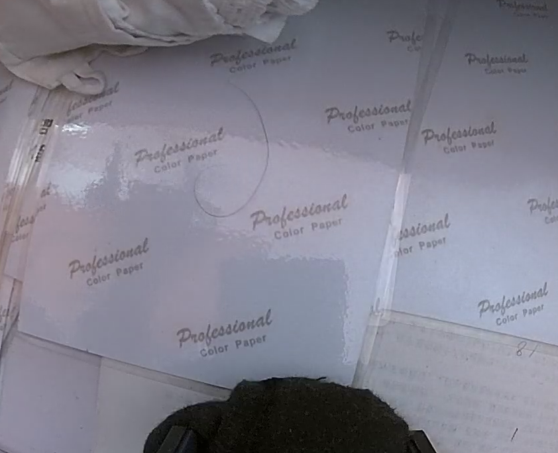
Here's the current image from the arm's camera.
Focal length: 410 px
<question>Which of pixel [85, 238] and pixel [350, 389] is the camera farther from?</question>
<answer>pixel [85, 238]</answer>
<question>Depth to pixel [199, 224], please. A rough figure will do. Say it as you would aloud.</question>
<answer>thirteen centimetres</answer>
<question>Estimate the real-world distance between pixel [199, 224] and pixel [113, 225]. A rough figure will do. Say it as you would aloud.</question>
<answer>three centimetres</answer>
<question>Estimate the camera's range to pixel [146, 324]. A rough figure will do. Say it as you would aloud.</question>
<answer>thirteen centimetres</answer>
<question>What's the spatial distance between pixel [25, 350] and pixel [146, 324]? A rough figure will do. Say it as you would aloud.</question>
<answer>five centimetres</answer>
